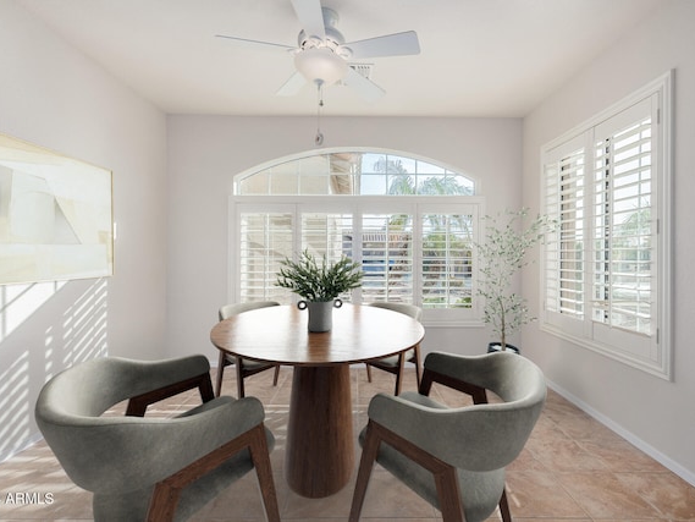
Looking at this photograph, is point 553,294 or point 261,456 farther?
point 553,294

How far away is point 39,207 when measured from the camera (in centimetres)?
212

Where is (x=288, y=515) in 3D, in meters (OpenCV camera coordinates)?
(-0.26, 1.15, 1.53)

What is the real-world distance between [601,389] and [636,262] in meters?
0.97

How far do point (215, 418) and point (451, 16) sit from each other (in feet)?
7.89

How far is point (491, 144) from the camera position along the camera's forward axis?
137 inches

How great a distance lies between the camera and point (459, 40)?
2217 mm

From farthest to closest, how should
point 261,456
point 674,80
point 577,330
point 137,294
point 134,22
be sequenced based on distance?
1. point 137,294
2. point 577,330
3. point 134,22
4. point 674,80
5. point 261,456

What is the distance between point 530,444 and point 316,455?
4.68ft

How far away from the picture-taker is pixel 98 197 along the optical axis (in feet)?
8.62

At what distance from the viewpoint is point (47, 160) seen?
218 cm

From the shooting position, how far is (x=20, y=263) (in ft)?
6.62

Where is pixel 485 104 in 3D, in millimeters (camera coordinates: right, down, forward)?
(1318, -1487, 3156)

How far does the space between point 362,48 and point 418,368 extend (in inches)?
84.7

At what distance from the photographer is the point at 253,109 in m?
3.35

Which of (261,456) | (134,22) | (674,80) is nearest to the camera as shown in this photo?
(261,456)

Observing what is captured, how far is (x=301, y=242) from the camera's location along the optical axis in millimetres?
3537

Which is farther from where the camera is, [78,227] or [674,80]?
[78,227]

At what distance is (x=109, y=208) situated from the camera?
2737 mm

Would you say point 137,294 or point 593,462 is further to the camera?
point 137,294

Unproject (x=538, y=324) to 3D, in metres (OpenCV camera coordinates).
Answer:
(1.82, 0.60, 3.14)

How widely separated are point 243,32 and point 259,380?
2.74 meters

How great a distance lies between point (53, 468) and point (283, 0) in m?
2.92
